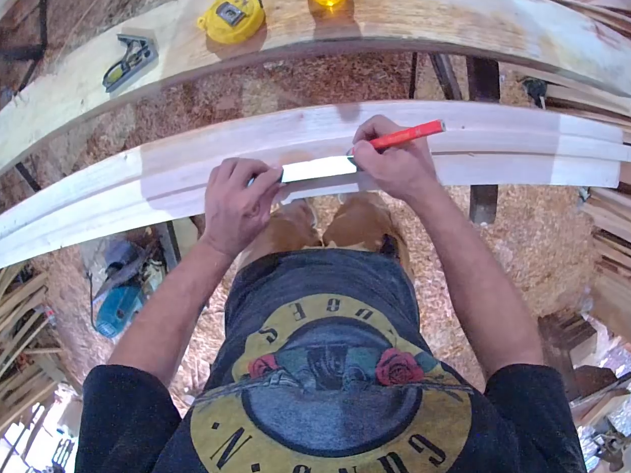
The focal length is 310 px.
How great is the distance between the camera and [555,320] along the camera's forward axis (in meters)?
1.34

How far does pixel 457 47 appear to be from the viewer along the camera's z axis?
0.34 m

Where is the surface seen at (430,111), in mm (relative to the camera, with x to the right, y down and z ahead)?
(163, -188, 410)

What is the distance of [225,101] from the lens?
114.1 centimetres

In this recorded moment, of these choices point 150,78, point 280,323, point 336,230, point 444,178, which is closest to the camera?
point 280,323

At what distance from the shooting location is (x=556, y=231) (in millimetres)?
1229

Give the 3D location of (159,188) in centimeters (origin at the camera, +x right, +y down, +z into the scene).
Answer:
(-25.2, -8.3, 45.6)

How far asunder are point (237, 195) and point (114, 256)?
21.75 inches

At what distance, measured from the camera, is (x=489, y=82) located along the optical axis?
1.357 ft

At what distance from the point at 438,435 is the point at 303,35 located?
451 mm

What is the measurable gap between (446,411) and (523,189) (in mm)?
1370

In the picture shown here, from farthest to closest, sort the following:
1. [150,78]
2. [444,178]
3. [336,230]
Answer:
[336,230] → [444,178] → [150,78]

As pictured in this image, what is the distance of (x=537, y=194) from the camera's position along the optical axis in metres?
1.20

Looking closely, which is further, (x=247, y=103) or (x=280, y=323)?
(x=247, y=103)

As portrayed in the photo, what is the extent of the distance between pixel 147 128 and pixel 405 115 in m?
1.20

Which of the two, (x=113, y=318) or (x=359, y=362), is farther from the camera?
(x=113, y=318)

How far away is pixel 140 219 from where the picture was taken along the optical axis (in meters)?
0.48

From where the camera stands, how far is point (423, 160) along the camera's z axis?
13.53 inches

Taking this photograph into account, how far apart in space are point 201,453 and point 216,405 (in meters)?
0.04

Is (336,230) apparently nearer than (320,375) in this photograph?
No

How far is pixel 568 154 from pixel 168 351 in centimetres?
68.3

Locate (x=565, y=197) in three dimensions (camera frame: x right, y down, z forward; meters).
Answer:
(1.217, -0.239, 1.163)

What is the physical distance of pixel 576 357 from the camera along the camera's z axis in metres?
1.21
